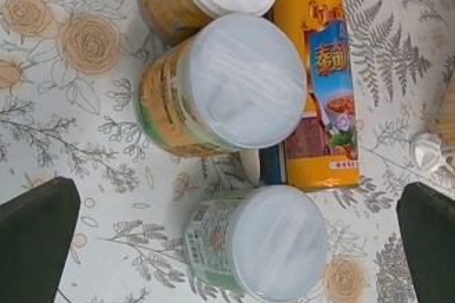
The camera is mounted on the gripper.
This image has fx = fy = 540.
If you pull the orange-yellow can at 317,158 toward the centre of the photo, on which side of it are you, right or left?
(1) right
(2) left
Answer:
(2)
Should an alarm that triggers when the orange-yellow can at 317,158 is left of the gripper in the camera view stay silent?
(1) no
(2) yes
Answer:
(2)
